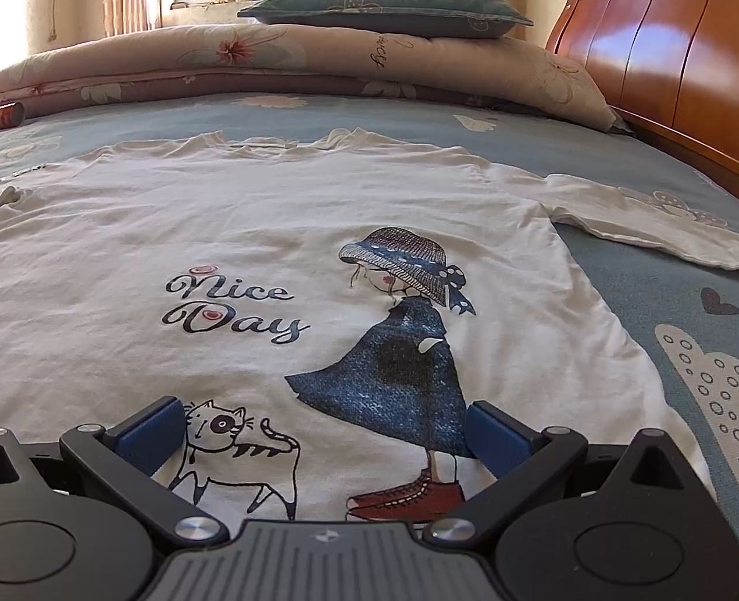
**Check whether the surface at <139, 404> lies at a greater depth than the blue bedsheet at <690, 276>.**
no

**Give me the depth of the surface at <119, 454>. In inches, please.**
3.4

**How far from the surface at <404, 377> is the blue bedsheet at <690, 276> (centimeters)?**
26.4

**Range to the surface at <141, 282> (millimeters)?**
208

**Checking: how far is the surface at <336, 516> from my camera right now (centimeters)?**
11.9

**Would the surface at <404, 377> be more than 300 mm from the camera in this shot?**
no

